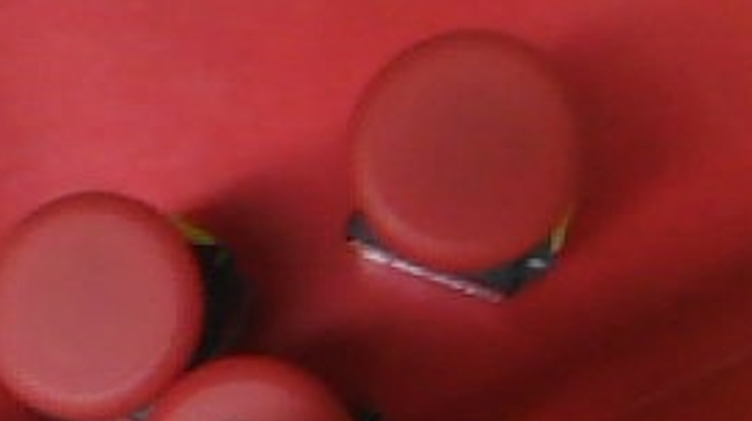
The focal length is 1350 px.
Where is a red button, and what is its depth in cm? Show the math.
Pixel: (92, 295)
Edge pixels: (92, 193), (92, 419)
Span in the image = 419 - 193 = 226 px
True span ~ 3.8 cm
Depth = focal length * true span / span in the image = 1350 * 3.8 / 226 = 22.7 cm
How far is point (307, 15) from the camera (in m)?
0.298
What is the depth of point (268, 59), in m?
0.299
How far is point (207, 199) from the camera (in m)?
0.300
